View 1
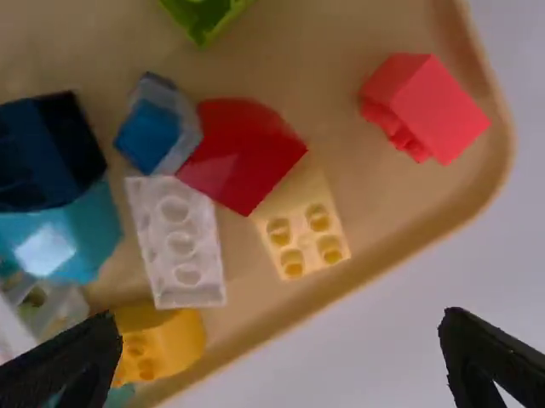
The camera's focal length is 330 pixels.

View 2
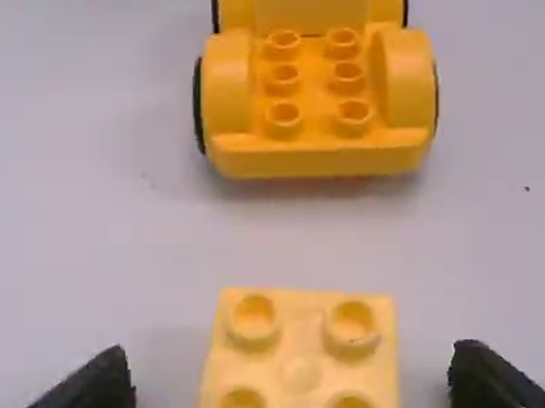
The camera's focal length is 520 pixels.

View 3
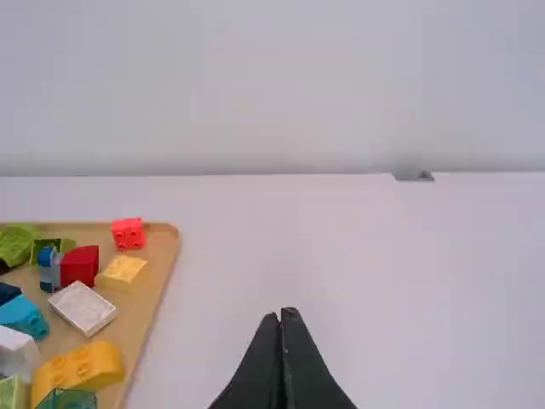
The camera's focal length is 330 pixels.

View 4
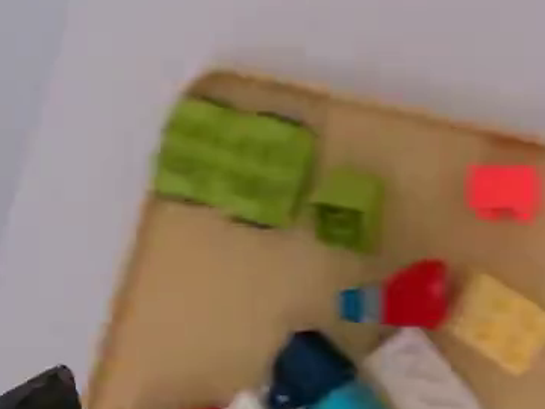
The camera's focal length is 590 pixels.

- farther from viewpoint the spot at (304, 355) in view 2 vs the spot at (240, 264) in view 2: The spot at (240, 264) in view 2
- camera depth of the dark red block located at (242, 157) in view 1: 108 mm
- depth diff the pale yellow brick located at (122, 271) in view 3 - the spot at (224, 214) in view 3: -122 mm
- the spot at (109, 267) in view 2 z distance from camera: 126 mm
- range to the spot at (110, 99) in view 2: 168 mm
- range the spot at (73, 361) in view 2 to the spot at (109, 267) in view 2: 23 mm
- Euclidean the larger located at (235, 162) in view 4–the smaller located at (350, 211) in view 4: 73 mm
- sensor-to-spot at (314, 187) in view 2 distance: 139 mm
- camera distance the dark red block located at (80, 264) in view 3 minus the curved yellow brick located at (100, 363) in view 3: 73 mm
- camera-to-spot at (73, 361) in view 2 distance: 111 mm
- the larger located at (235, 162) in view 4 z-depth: 335 mm
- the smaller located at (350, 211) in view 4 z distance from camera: 302 mm
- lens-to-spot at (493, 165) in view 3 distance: 607 mm
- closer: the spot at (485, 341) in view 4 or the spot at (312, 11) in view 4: The spot at (485, 341) in view 4
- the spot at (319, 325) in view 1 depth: 192 mm
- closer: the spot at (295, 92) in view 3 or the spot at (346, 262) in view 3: The spot at (346, 262) in view 3
